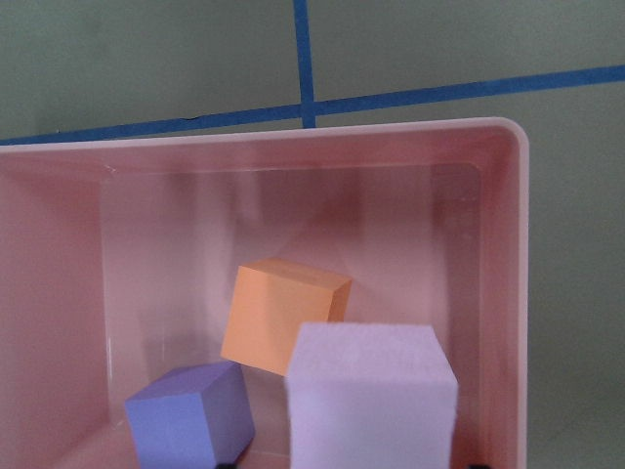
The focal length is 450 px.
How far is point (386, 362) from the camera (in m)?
0.168
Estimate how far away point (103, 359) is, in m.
0.386
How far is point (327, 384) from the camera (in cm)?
16.1
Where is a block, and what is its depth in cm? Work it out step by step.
Location: (372, 388)
Opposite edges: (288, 396), (456, 396)
Span in the image = 456 - 288 = 168 px
True span ≈ 5.9 cm
Depth = focal length × true span / span in the image = 450 × 5.9 / 168 = 15.8 cm
